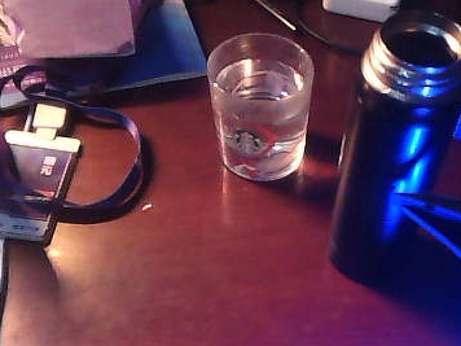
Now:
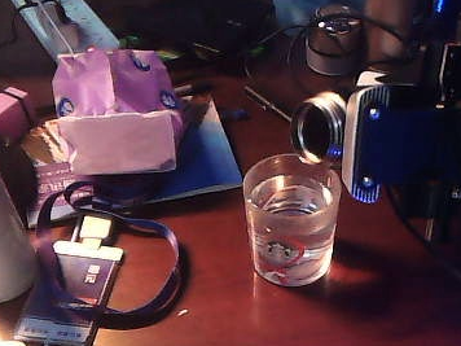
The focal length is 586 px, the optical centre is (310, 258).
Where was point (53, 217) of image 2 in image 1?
[3, 105]
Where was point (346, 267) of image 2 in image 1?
[319, 162]
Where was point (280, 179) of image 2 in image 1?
[248, 63]
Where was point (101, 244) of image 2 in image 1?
[56, 134]
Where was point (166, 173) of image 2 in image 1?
[124, 57]
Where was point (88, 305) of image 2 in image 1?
[45, 198]
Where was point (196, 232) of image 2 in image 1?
[159, 123]
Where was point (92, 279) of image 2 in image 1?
[48, 171]
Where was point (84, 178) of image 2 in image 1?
[34, 61]
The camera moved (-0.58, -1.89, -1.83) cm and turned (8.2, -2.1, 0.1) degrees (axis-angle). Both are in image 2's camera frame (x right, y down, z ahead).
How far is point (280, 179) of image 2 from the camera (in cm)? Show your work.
Match in image 1: (248, 63)
Lens distortion: small
With the camera's turn undone = (248, 63) rotated by (-8.2, 2.1, -0.1) degrees = (271, 153)
Parallax in y = 153 - 179 = -26 px
Pixels from centre = 153 - 258 = -105 px
Depth = (focal length · move down - pixels from centre · move ahead) / parallax = (586 · (-1.89) - (-105) · (-1.83)) / (-26) = (-1107.54 - 192.15) / (-26) = -1299.69 / (-26) = 50.0 cm
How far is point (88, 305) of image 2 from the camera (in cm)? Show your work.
Match in image 1: (45, 198)
Lens distortion: small
With the camera's turn undone = (45, 198) rotated by (-8.2, 2.1, -0.1) degrees = (72, 283)
Parallax in y = 283 - 305 = -22 px
Pixels from centre = 283 - 258 = 25 px
Depth = (focal length · move down - pixels from centre · move ahead) / parallax = (586 · (-1.89) - 25 · (-1.83)) / (-22) = (-1107.54 - (-45.75)) / (-22) = -1061.79 / (-22) = 48.3 cm
